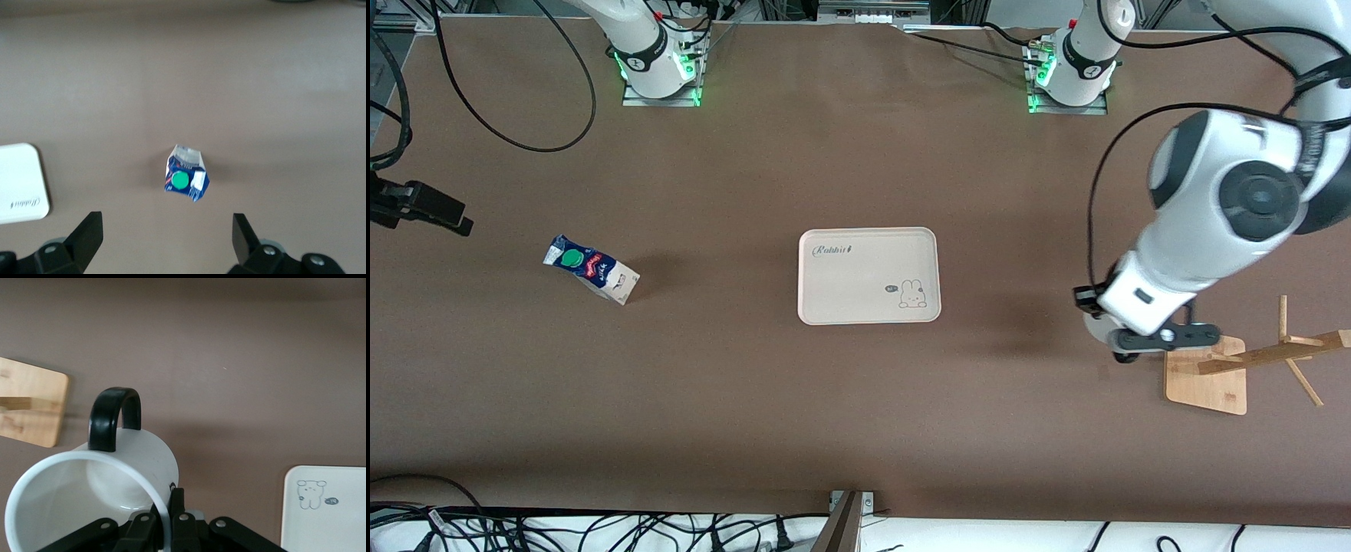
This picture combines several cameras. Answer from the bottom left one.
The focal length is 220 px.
closest to cam between point (228, 373) and the cup at pixel (90, 501)?
=> Between point (228, 373) and the cup at pixel (90, 501), the one more in the foreground is the cup at pixel (90, 501).
what depth is point (341, 524) at
=> The range from the camera to point (341, 524) is 46.4 centimeters.
Tell me how far into the scene point (108, 481) sits, measured from the camera.
=> Along the camera's viewing axis, point (108, 481) is 19.9 centimeters out.
depth of point (69, 301)
=> The camera sees point (69, 301) at a depth of 44.2 centimeters.
Point (88, 371) is how far from the camera?
=> From the lens, point (88, 371) is about 45.3 centimeters away.
How far away from the viewer does point (130, 521) sit?
=> From the viewpoint of this photo, point (130, 521) is 12.3 centimeters away.
Give the depth of point (304, 539) relative to the camera.
=> Relative to the camera, point (304, 539) sits at a depth of 46.8 centimeters.
